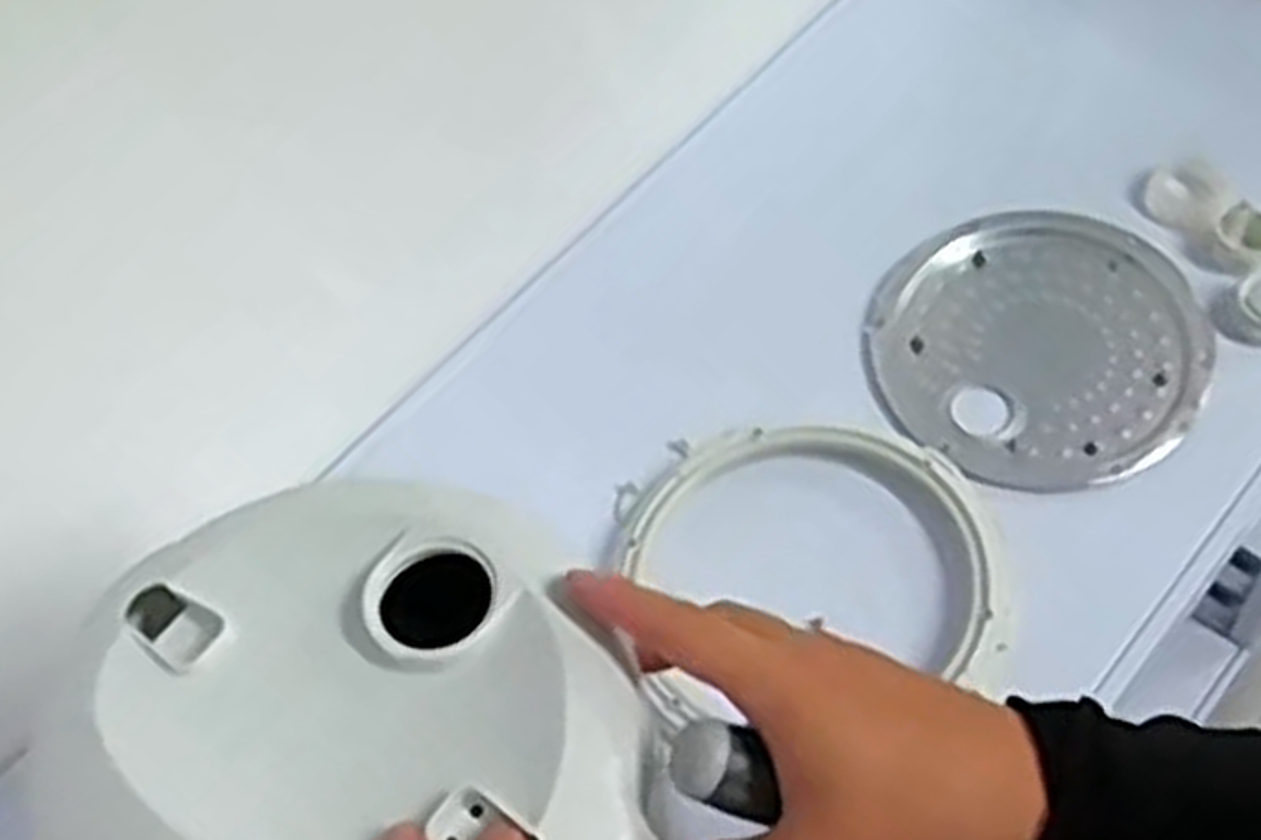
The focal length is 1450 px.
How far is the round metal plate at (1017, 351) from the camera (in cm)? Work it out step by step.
Opposite edges: (861, 351), (1217, 351)
Physical size ≈ 19.9 cm
Size in pixels = 1217 - 861 = 356 px
Distance = focal length × physical size / size in pixels = 1450 × 19.9 / 356 = 81.1 cm
